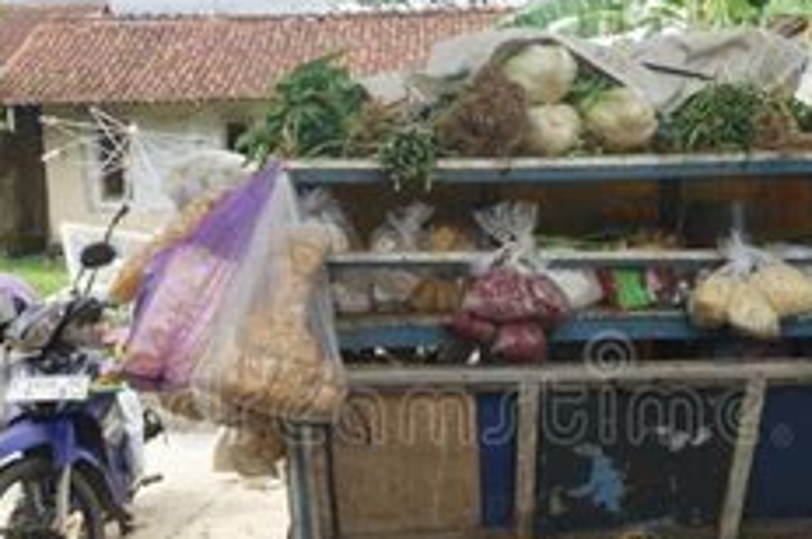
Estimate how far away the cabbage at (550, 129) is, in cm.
255.5
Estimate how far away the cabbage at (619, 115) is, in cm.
258.6
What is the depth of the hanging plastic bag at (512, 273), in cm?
248.2
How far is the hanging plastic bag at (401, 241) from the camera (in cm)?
266.0
